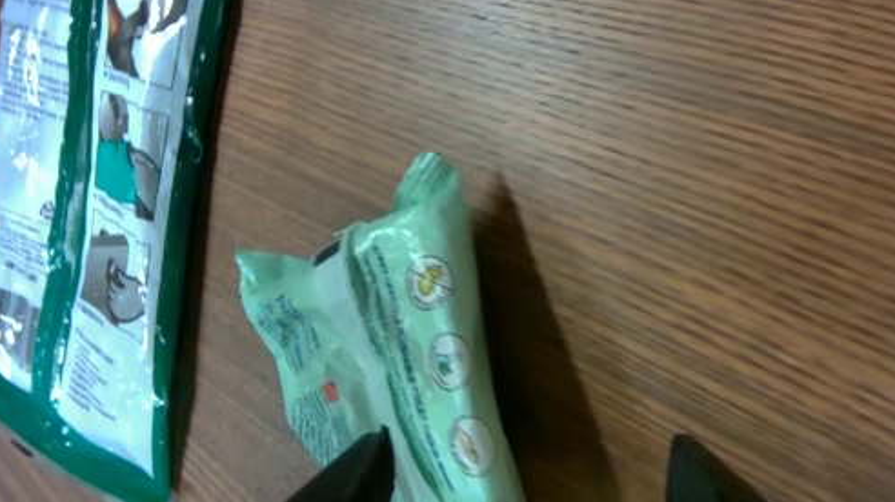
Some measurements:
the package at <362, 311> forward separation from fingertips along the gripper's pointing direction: 5.0 centimeters
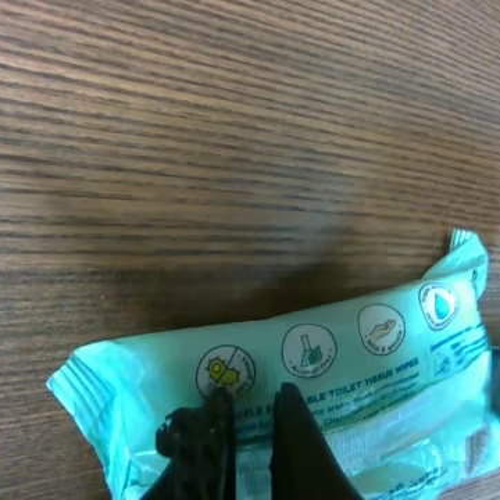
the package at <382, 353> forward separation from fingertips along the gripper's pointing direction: 1.6 centimeters
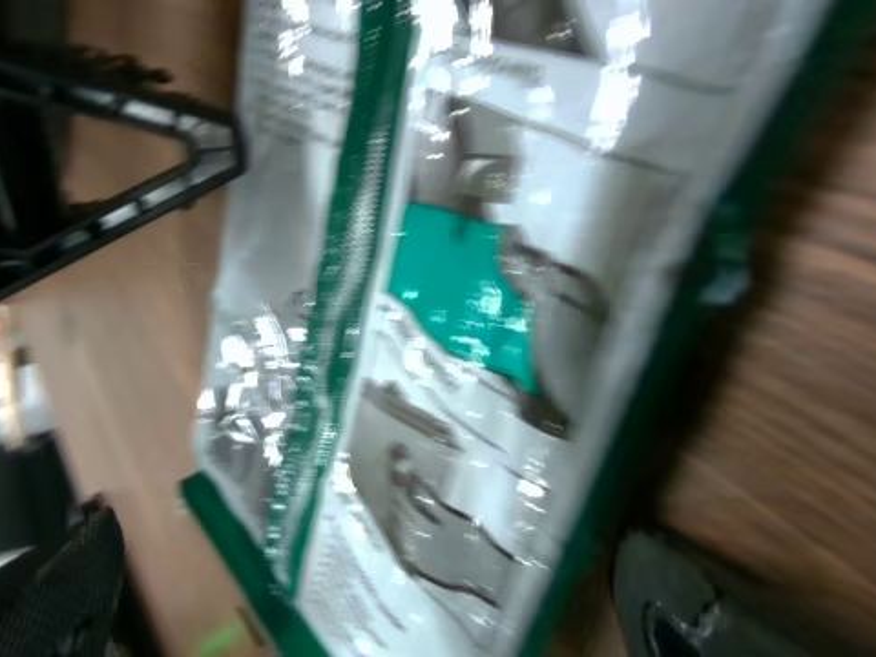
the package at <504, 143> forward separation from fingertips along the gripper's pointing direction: 2.1 centimeters
